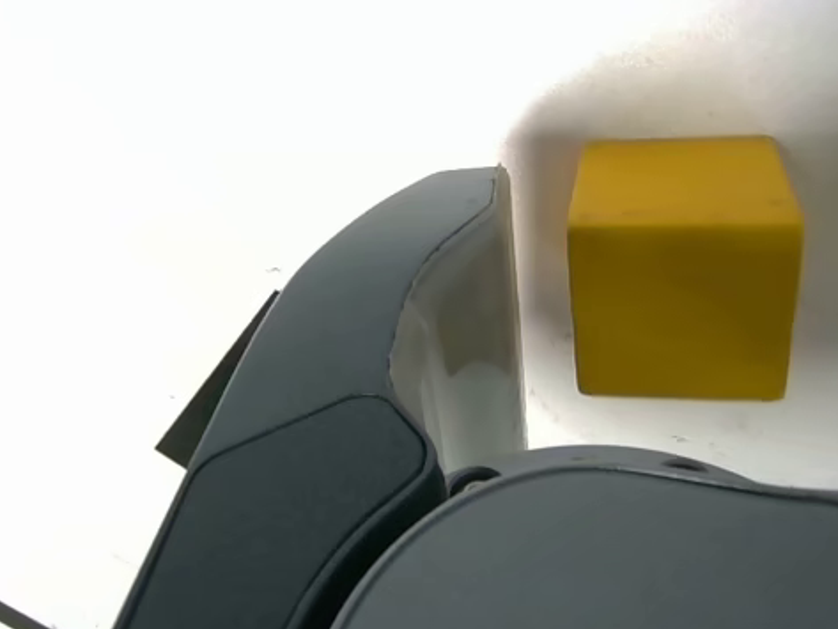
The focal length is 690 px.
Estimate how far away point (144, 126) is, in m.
0.179
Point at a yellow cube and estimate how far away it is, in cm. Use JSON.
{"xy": [686, 227], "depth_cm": 12.0}
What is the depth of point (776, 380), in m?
0.130
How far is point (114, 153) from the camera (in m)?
0.185
